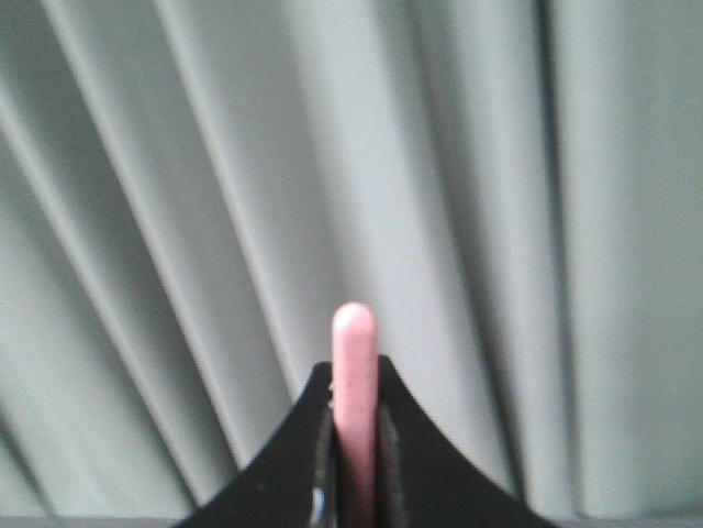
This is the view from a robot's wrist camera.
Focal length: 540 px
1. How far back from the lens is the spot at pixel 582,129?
About 0.362 m
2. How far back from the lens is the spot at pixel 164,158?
About 0.450 m
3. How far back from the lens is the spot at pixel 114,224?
About 0.492 m
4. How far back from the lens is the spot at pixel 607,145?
About 0.363 m
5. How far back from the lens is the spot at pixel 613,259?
About 0.397 m
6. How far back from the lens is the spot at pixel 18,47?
About 0.419 m
